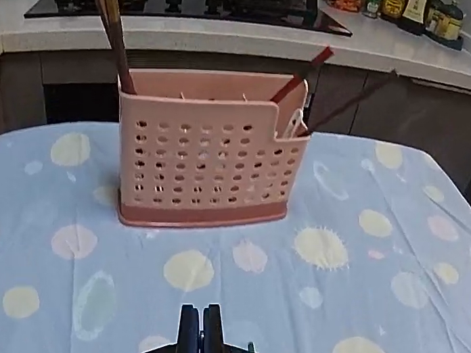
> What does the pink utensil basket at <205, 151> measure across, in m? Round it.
0.18 m
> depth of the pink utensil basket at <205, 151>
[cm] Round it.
38 cm
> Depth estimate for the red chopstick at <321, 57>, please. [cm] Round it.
31 cm
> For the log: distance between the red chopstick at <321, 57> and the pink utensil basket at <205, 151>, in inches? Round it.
5 in
